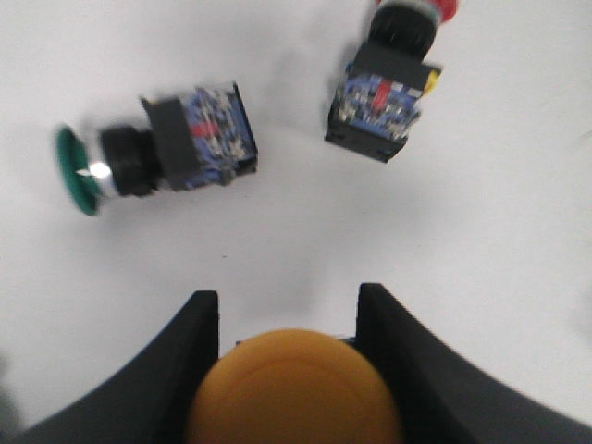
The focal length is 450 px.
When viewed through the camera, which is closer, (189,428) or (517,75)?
(189,428)

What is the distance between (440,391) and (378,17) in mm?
176

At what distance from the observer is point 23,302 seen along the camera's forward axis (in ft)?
0.660

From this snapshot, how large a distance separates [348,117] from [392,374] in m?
0.126

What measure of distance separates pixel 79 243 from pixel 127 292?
0.103 ft

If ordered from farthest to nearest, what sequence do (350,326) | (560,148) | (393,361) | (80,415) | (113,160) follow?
(560,148) → (350,326) → (113,160) → (393,361) → (80,415)

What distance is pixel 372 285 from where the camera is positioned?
115 millimetres

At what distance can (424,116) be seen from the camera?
0.227 meters

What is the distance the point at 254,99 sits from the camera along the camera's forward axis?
22.3cm

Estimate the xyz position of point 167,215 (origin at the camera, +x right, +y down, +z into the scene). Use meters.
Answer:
(-0.060, 0.007, 0.211)

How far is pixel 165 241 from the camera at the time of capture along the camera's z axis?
20.9cm

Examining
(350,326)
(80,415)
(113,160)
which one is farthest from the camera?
(350,326)

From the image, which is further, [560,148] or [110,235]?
[560,148]

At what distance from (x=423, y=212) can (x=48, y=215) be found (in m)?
0.174

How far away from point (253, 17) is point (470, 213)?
145 mm

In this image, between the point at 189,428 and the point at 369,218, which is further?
the point at 369,218

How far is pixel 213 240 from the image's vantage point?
21.0 centimetres

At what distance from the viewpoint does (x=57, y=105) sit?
21.7 centimetres

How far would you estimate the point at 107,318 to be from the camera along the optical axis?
20.2 cm

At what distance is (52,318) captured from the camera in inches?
7.91

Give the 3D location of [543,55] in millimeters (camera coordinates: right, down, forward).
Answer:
(128, -76, 237)

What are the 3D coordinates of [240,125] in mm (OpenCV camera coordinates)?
(-24, -32, 191)
